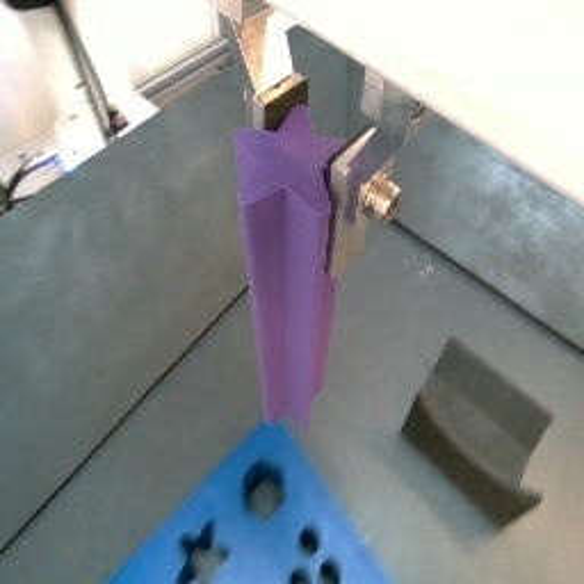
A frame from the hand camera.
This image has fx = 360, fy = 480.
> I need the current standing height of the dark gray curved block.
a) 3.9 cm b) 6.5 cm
b)
